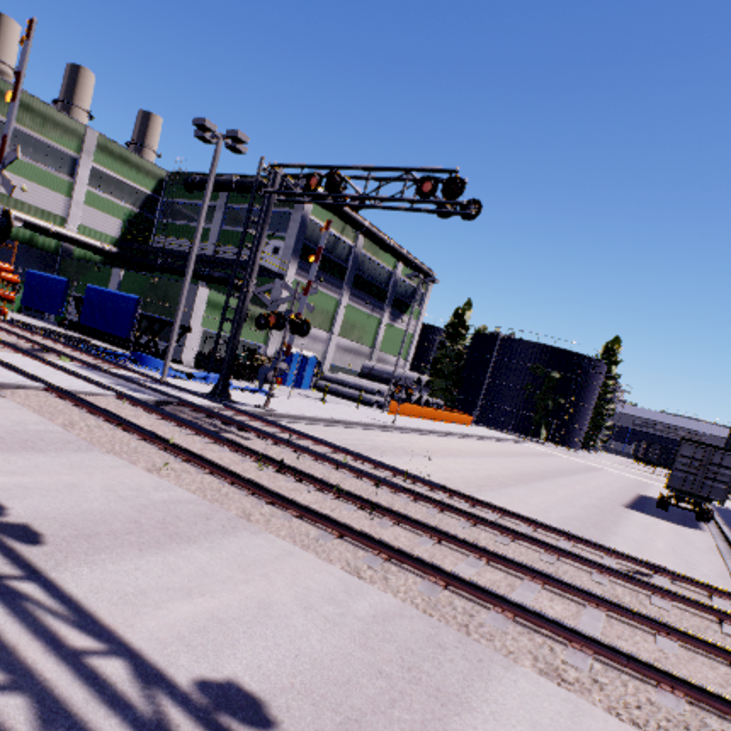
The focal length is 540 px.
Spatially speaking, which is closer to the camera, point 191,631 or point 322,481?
point 191,631

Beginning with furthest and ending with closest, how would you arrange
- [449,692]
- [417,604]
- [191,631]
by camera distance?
[417,604], [449,692], [191,631]

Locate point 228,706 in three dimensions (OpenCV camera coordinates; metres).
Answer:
(-1.03, 2.57, 3.76)

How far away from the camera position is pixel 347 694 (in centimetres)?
439

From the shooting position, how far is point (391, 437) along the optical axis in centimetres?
2659

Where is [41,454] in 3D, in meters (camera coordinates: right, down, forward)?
(-5.33, 1.47, 8.31)

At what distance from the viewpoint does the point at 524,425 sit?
2905 inches

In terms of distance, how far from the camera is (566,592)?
866 centimetres

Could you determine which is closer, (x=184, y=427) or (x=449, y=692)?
(x=449, y=692)

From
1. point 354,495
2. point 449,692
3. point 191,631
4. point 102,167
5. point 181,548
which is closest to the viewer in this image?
point 191,631

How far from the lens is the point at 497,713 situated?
4.85 m

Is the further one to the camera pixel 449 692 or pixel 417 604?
pixel 417 604

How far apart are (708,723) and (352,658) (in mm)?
3841

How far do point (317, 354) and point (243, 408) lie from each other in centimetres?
2741

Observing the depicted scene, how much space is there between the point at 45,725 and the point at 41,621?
122 centimetres

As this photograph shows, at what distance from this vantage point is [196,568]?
5899mm

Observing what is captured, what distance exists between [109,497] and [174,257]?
42415 mm

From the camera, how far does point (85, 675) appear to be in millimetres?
3583

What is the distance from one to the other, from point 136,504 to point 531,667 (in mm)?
5512

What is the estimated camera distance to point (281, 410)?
22.4 metres

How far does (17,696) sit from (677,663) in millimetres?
7692

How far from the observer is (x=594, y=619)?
7987 mm

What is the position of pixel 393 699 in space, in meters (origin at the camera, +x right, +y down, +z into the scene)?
(0.24, 2.94, 4.54)
